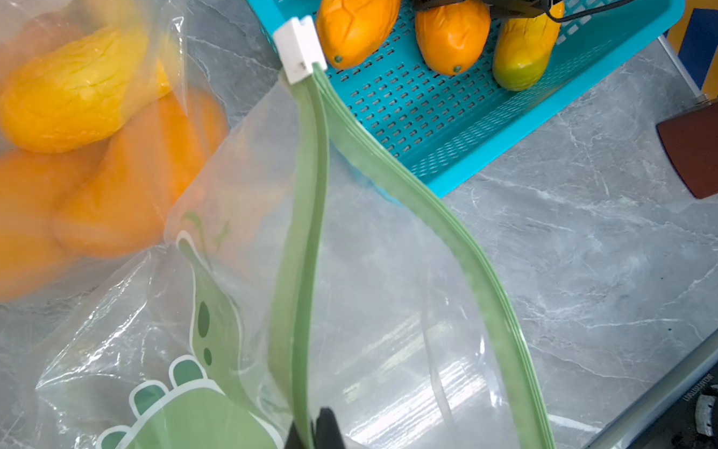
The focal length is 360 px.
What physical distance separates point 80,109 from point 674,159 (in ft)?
1.940

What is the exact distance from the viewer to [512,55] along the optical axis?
0.375 meters

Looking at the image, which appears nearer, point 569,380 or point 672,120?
point 569,380

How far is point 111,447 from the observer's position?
249mm

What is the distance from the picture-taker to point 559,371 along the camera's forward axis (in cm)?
37.5

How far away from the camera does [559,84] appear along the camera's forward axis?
32.4 centimetres

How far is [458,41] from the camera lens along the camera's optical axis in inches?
13.76

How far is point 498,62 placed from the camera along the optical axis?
0.386m

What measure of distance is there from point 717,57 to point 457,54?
0.426m

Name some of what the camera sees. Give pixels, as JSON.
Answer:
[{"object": "white slider", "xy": [299, 47]}]

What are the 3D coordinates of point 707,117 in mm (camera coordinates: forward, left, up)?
(433, -368, 107)

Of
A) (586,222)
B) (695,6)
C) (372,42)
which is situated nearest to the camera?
(372,42)

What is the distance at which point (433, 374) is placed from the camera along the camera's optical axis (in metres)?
0.336

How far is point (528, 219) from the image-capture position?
0.399 m

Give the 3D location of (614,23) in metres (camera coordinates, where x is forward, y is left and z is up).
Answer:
(0.390, -0.250, 0.187)

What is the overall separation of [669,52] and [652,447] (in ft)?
1.444

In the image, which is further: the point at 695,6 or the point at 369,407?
the point at 695,6

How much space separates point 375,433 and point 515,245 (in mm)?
219
